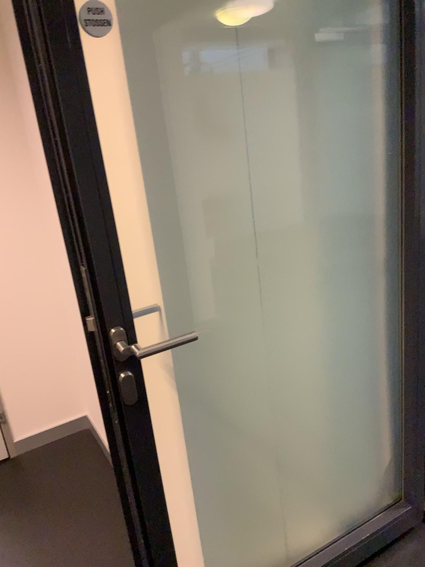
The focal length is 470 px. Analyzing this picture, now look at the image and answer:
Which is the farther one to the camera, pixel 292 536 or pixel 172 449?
pixel 292 536

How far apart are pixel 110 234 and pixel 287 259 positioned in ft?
1.82

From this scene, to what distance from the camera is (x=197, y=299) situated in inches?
45.9

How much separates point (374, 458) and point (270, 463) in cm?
47

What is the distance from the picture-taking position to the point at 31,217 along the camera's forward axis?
2193mm

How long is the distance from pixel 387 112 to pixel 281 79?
356 millimetres

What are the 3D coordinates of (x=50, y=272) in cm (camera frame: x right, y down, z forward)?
(-80, -2, 234)

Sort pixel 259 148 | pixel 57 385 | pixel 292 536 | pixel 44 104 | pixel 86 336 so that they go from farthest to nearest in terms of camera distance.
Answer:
pixel 57 385 > pixel 292 536 > pixel 259 148 > pixel 86 336 > pixel 44 104

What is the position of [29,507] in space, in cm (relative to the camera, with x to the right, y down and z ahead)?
(-80, 100, 205)

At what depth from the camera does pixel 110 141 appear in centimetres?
108

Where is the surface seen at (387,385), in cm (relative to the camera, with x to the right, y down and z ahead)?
(60, 37, 160)

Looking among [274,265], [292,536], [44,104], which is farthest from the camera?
[292,536]

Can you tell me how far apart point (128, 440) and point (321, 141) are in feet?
2.93

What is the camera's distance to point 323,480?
5.05ft

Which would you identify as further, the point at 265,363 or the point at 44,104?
the point at 265,363

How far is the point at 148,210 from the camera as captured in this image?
1.06m

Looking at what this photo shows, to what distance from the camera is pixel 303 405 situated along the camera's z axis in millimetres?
1426

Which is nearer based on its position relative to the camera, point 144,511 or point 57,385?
point 144,511

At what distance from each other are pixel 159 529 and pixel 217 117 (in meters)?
0.97

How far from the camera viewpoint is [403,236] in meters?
1.43

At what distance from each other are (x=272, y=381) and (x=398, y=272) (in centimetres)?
53

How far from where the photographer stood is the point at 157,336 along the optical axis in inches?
46.1

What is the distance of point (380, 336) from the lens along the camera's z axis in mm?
1536
